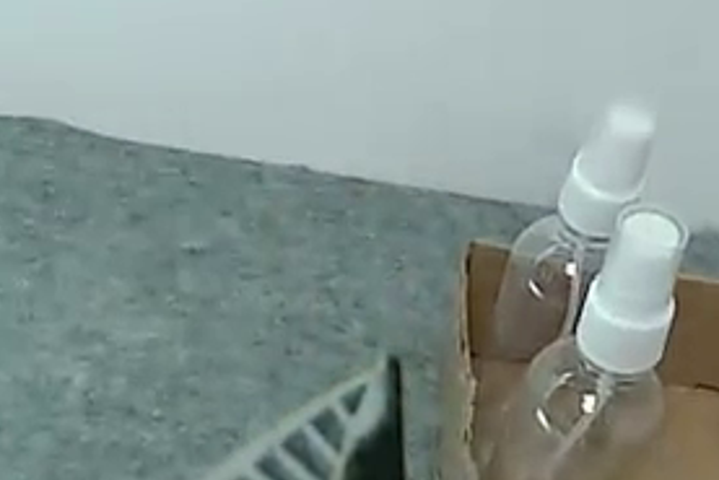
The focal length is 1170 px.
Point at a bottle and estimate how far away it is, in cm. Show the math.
Location: (587, 408)
Opposite edges: (525, 375), (650, 438)
Span in the image = sqrt((650 - 525)^2 + (438 - 375)^2) = 140 px
Physical span: about 3.8 cm
Distance = focal length * physical span / span in the image = 1170 * 3.8 / 140 = 31.8 cm
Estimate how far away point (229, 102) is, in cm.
51.2
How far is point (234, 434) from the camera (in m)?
0.394
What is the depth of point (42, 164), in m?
0.485
